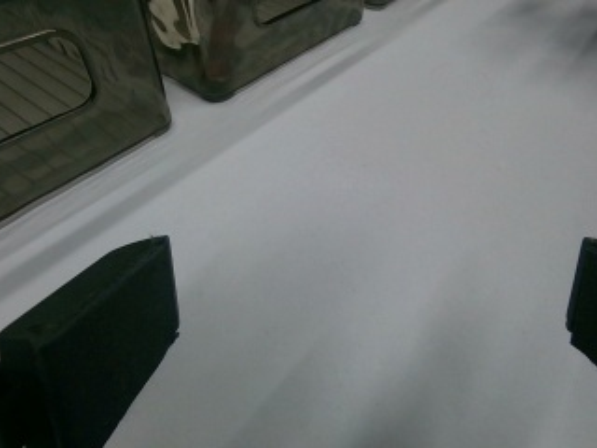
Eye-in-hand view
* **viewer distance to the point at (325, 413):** 131 mm
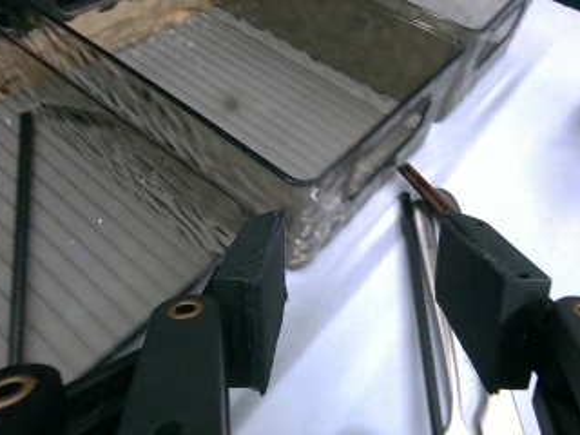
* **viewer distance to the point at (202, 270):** 219 mm
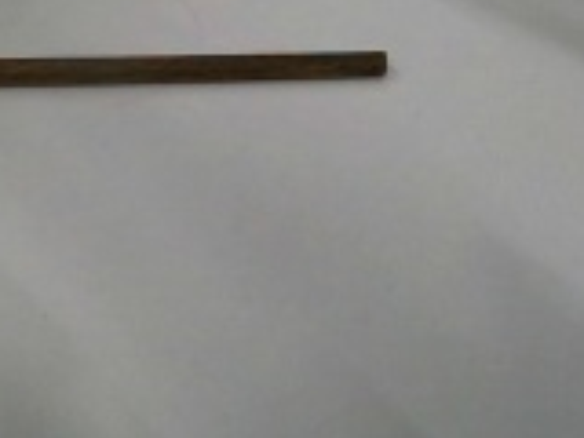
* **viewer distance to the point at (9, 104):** 162 mm
